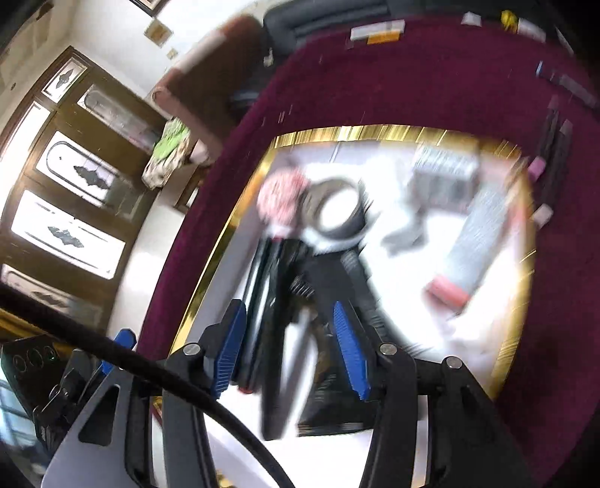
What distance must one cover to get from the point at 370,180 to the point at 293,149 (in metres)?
0.090

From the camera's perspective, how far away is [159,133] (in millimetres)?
2490

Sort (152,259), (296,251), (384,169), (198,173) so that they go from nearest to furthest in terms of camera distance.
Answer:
(384,169)
(296,251)
(198,173)
(152,259)

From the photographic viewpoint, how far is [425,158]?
130mm

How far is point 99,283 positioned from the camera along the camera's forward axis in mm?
2193

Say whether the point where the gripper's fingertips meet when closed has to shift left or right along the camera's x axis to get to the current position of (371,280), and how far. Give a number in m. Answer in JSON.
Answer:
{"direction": "right", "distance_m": 0.047}

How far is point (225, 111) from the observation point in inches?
43.09

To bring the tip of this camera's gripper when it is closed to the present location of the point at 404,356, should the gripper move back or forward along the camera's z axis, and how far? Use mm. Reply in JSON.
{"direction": "back", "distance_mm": 56}

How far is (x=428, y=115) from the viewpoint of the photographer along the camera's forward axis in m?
0.174

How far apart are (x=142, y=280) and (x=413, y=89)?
2542 mm

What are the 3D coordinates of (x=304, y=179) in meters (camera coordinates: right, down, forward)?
(0.013, -0.059, 0.194)

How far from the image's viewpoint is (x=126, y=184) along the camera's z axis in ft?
7.718

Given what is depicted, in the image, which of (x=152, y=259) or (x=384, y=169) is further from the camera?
(x=152, y=259)

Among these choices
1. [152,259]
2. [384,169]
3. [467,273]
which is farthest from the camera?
[152,259]

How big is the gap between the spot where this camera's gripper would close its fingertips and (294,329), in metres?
0.041

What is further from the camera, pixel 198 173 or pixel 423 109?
pixel 198 173

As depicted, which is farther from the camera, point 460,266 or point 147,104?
point 147,104

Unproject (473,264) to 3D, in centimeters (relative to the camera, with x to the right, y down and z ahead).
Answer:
(10.0, 0.8, 9.7)

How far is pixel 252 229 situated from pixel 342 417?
0.171 metres

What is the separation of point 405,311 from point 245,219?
15.5cm

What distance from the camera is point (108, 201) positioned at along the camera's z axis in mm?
2208

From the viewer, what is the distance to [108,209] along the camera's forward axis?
2218mm

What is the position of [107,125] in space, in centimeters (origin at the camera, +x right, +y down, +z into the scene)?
(-222.7, -150.9, 189.8)

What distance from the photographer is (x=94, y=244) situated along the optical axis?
2.116 meters

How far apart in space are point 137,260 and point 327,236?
2779mm

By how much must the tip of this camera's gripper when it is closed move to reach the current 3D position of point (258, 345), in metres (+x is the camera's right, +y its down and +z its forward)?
(-0.024, 0.034, 0.032)

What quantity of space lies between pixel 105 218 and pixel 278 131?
2976mm
